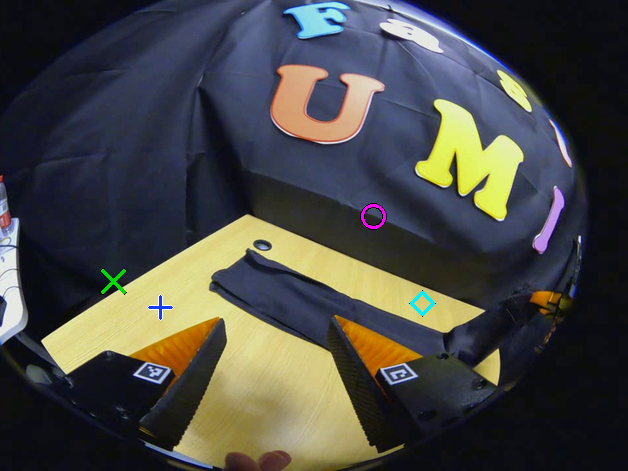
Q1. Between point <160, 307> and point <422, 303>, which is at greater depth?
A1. point <422, 303>

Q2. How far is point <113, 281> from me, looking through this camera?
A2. 544 millimeters

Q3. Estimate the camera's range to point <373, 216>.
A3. 542 millimeters

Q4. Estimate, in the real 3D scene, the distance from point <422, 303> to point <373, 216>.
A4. 345 millimeters

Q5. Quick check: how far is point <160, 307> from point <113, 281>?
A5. 566 millimeters

